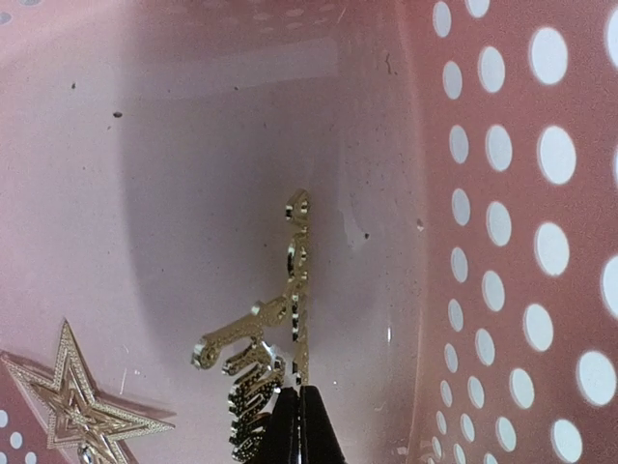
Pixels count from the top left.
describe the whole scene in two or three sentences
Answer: The view looks down into a pink plastic basket with a smooth floor and rows of holes in its sides. A shiny gold decorative piece is near the middle by the dark gripper tip, and a second gold ornament sits at the lower left. A few small dark specks are scattered on the basket floor.
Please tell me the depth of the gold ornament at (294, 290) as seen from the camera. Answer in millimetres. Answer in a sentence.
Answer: Its depth is about 100 mm.
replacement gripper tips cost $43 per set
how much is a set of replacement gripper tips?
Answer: $43 per set
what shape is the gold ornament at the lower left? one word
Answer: Star
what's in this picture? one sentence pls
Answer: A dark gripper tip is at a shiny gold decorative piece inside a pink basket with perforated sides, with another gold ornament at the lower left.
